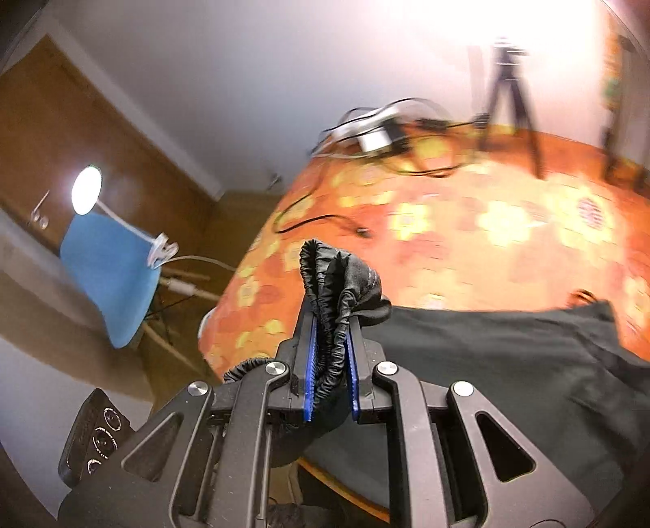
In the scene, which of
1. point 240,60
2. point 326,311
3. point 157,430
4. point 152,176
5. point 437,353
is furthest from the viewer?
point 152,176

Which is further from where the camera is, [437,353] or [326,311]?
[437,353]

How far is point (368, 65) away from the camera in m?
0.37

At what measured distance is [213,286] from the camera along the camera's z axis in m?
1.13

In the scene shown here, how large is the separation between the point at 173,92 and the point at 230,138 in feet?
1.12

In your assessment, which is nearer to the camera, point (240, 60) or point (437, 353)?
point (437, 353)

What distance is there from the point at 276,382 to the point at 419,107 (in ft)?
1.71

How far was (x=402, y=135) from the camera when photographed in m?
0.43

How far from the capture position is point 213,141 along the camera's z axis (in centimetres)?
97.8

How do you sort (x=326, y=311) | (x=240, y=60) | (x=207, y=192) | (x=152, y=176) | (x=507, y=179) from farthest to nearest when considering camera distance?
(x=207, y=192) → (x=152, y=176) → (x=240, y=60) → (x=507, y=179) → (x=326, y=311)

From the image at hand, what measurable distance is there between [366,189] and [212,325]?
411mm

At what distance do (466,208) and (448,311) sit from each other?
0.16 metres

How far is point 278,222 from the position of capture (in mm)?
533

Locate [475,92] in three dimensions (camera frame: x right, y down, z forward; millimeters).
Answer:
(264, -292, 304)

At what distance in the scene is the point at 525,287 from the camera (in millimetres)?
227

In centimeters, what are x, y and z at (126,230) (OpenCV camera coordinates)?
(-71.1, -10.7, 70.0)

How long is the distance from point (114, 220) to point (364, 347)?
0.96m

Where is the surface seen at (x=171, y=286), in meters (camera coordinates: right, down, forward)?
(-0.525, 0.090, 0.757)

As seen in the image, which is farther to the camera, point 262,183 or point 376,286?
point 262,183

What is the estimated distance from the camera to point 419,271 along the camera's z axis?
0.31m

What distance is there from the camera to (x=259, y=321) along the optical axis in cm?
41.4

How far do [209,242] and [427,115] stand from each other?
4.219ft

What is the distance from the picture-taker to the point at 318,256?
0.404 feet
